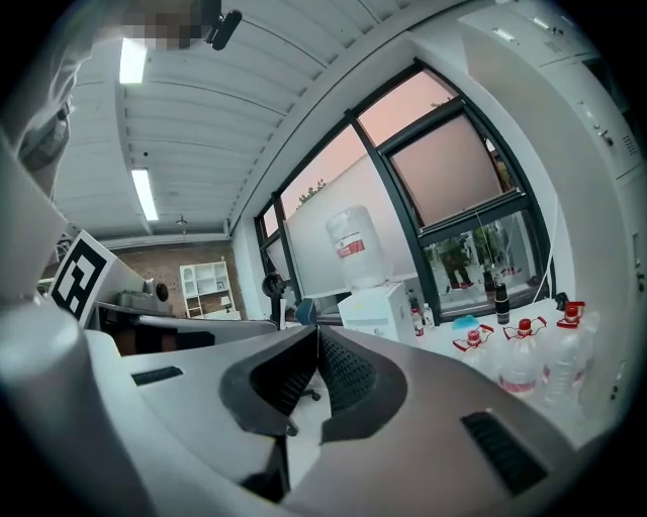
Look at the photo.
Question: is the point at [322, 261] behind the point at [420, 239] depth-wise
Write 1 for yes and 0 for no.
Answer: 1

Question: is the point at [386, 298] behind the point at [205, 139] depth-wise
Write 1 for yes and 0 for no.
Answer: 0

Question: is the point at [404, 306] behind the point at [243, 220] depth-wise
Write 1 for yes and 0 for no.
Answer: 0

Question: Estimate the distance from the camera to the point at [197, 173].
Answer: about 1.7 m

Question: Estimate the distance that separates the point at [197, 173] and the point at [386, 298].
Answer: about 2.7 m

